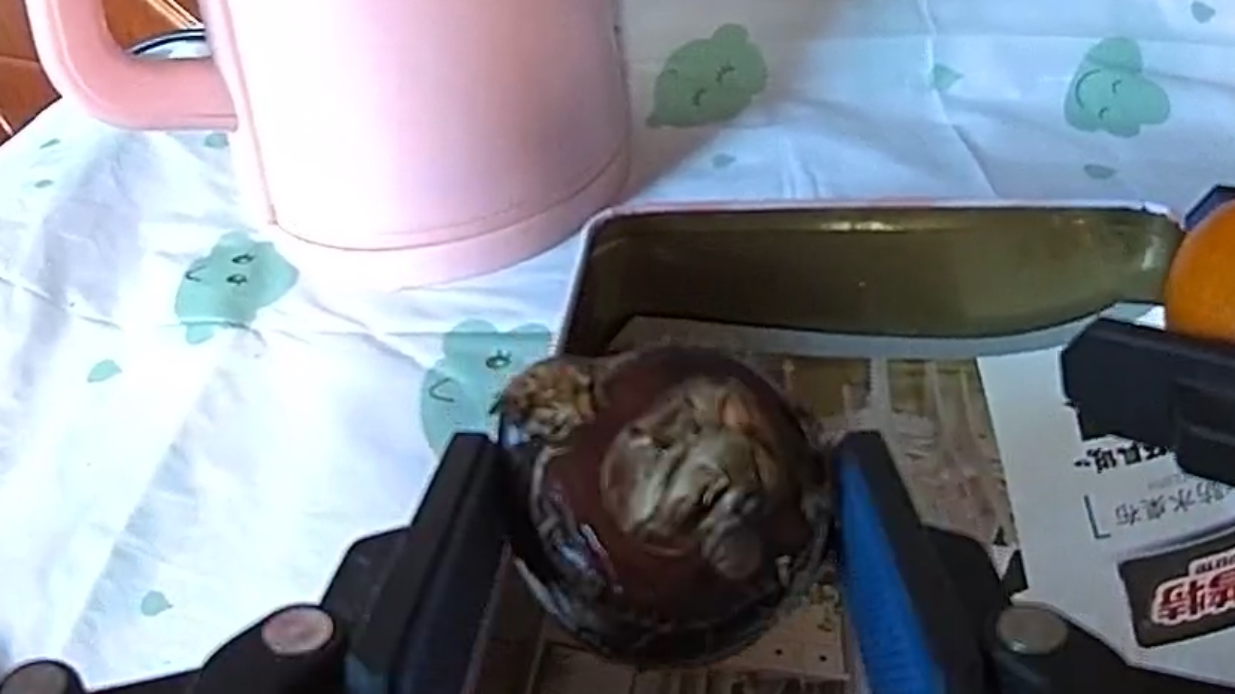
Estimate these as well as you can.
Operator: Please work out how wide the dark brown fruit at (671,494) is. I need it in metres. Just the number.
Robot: 0.039
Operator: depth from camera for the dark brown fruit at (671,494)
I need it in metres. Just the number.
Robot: 0.100
